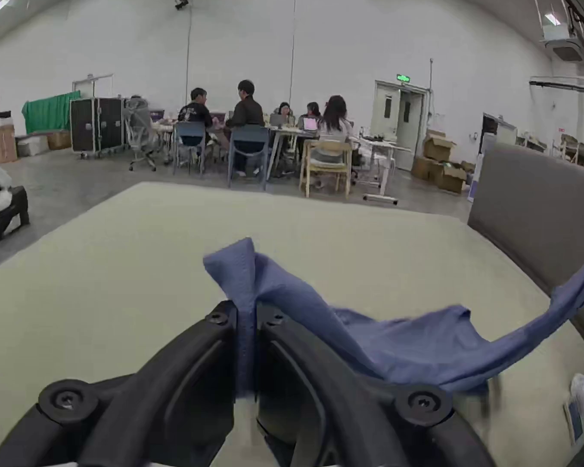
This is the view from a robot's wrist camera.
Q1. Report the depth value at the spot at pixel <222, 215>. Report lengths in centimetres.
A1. 98.9 cm.

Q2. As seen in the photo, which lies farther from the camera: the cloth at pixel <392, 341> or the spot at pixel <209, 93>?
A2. The spot at pixel <209, 93>.

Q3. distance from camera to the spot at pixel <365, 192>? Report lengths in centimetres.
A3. 360.3 cm.

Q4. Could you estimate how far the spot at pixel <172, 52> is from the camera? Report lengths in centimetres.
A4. 436.0 cm.

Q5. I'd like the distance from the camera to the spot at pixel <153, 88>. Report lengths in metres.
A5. 4.735 m.

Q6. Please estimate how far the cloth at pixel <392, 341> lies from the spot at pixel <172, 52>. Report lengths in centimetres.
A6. 678.5 cm.

